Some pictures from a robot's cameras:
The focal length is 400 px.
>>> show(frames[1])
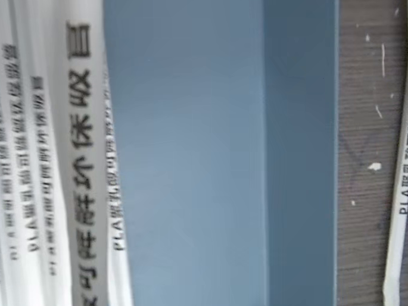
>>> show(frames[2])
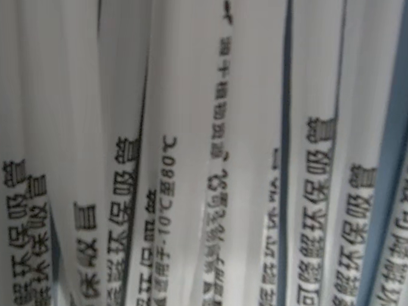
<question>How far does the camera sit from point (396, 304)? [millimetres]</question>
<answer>approx. 134mm</answer>
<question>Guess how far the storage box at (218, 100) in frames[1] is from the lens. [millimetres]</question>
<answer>approx. 210mm</answer>
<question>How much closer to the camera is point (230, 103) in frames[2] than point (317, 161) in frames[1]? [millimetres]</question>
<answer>103mm</answer>
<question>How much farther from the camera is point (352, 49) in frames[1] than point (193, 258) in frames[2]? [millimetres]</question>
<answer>140mm</answer>
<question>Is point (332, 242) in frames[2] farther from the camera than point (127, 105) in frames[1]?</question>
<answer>no</answer>
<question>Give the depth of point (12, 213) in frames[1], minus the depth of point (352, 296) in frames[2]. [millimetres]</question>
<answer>39mm</answer>
